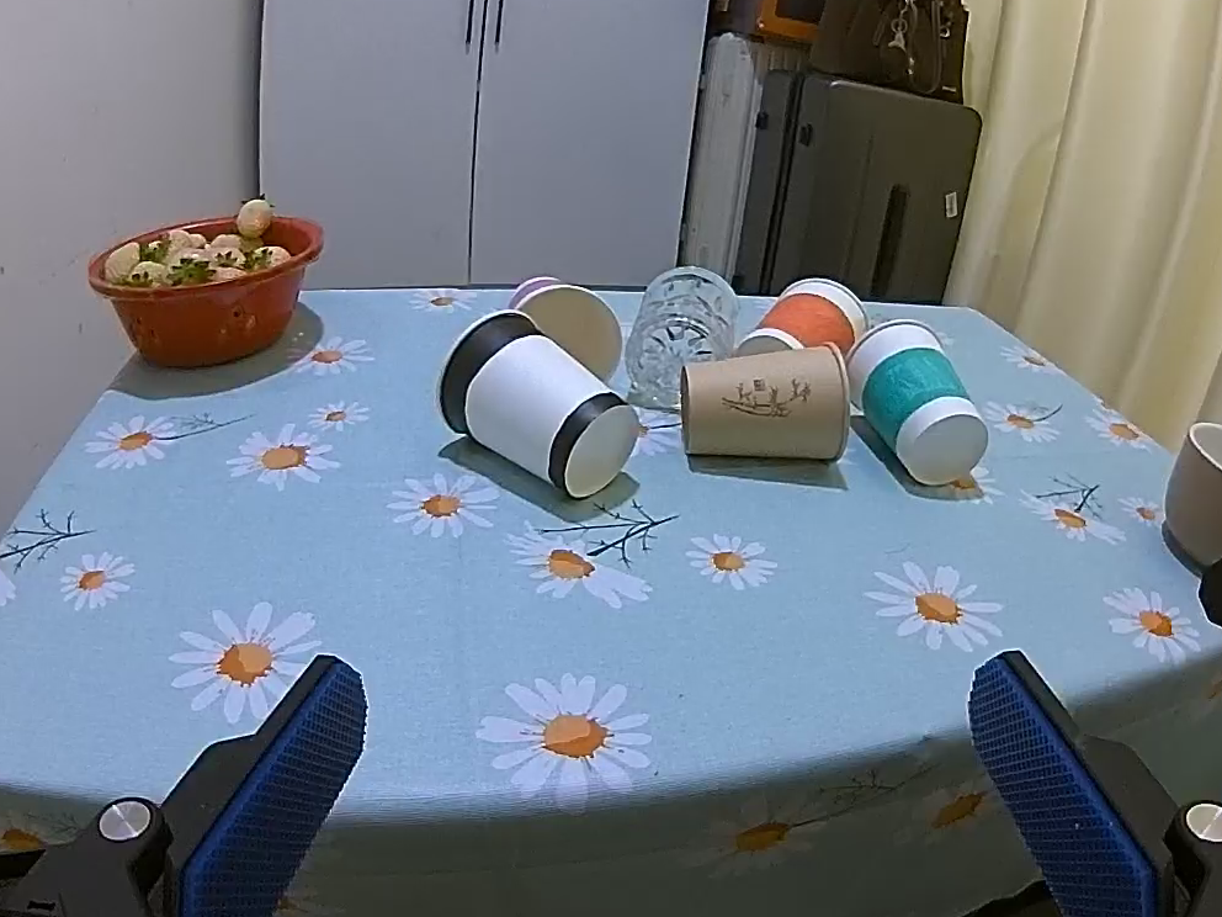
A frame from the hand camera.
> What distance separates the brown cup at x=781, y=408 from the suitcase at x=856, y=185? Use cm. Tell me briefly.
Roughly 105.6 centimetres.
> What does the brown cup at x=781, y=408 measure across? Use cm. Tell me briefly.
Probably around 5.9 centimetres.
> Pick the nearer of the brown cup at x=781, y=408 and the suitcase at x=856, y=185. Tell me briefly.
the brown cup
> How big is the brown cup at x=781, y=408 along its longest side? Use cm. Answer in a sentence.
It's 9.2 centimetres long.
